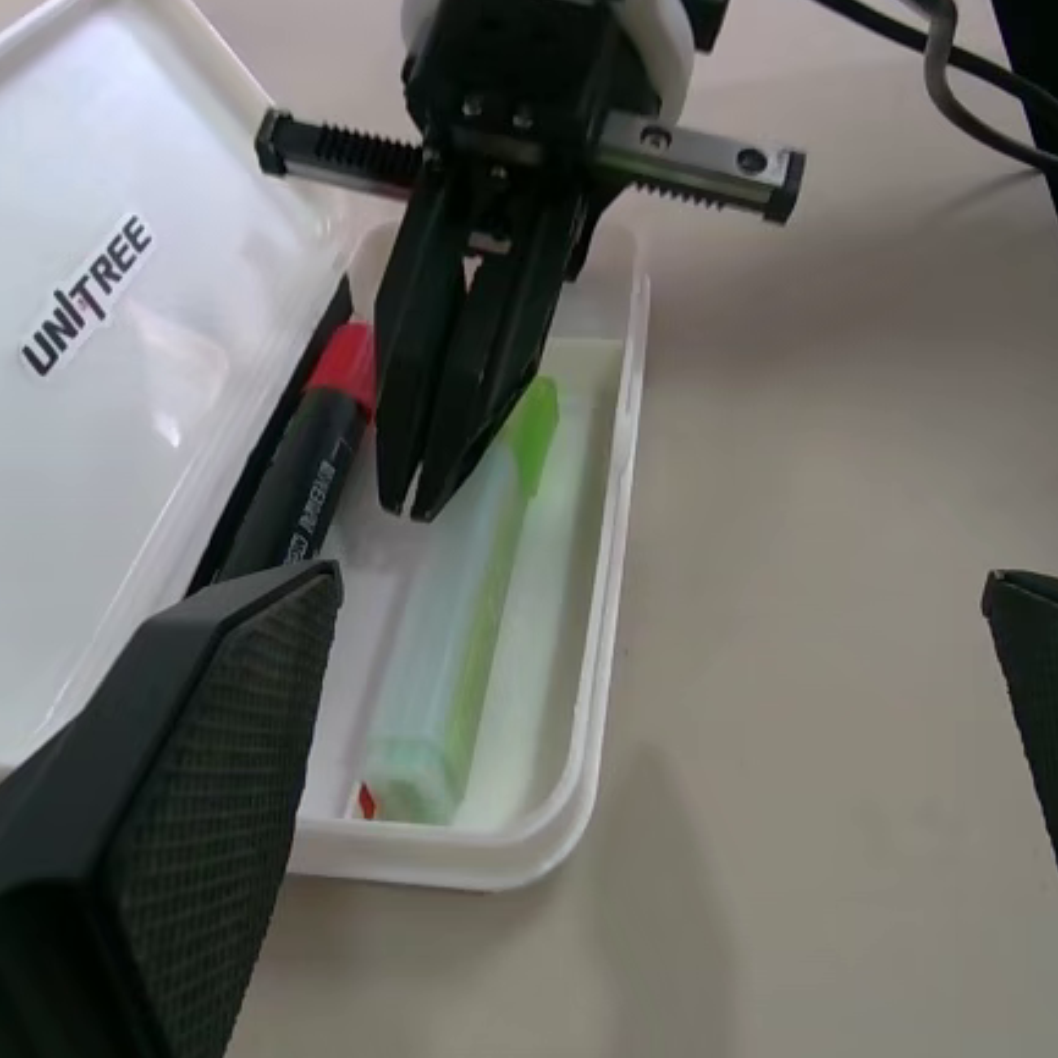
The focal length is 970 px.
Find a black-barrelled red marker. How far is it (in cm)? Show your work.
Position in the image: (311, 441)
Edges: (279, 445), (346, 476)
Apparent span = sqrt((346 - 279)**2 + (476 - 445)**2) = 74 px
Physical span ~ 1.8 cm
Distance = focal length * physical span / apparent span = 970 * 1.8 / 74 = 23.6 cm
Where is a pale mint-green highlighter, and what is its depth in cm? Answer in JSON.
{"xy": [460, 648], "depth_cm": 19.9}
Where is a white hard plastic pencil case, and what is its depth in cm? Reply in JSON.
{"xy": [18, 406], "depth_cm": 20.0}
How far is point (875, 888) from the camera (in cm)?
16.9
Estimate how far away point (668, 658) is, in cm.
20.2
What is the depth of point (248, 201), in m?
0.28
